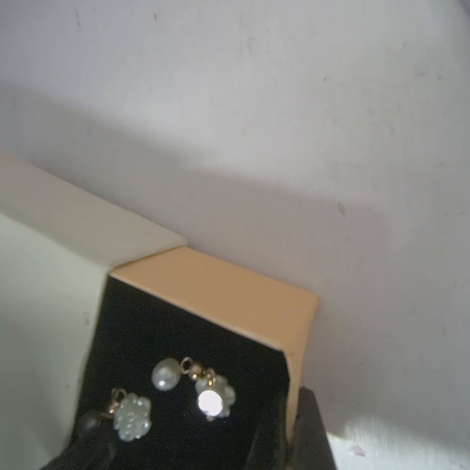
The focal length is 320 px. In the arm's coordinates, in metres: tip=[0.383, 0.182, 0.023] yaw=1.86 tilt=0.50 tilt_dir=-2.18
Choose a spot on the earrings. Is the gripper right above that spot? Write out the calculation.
Earrings: at (210, 400)
Spot straight below the gripper: (284, 380)
Offset right in the image ≈ -0.017 m
Offset up in the image ≈ 0.002 m
Image right, in the arm's axes = (cos(yaw), sin(yaw)) = (cos(1.86), sin(1.86)) = (-0.285, 0.958)
Image up, in the arm's axes = (-sin(yaw), cos(yaw)) = (-0.958, -0.285)
Move = offset right × image right + offset up × image up = -0.017 × (-0.285, 0.958) + 0.002 × (-0.958, -0.285) = (0.003, -0.017) m
Target = tip + move = (0.383, 0.182) + (0.003, -0.017) = (0.386, 0.165) m
Length of the move = √(0.003² + (-0.017)²) = 0.017 m
Lined up (within 0.02 m)? 0.017 < 0.02, so yes
